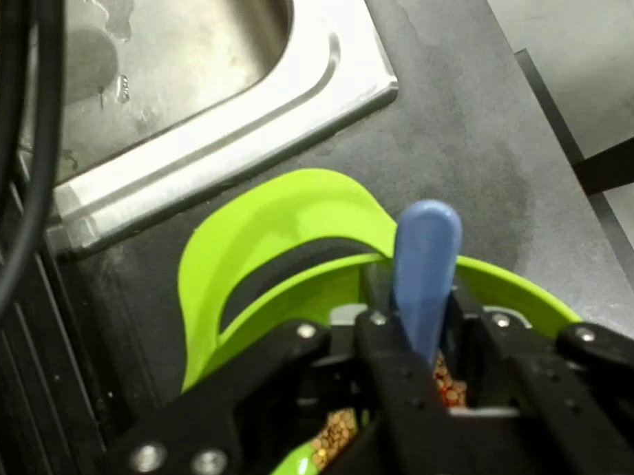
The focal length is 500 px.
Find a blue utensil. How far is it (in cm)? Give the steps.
Location: (428, 237)
Edges: (393, 276), (452, 286)
Size in the image = √((452 - 393)² + (286 - 276)²) = 60 px
Real size ≈ 1.7 cm
Depth = focal length × real size / size in the image = 500 × 1.7 / 60 = 14.2 cm
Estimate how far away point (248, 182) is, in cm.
28.5
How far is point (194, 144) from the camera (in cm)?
28.2
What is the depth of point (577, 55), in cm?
114.7
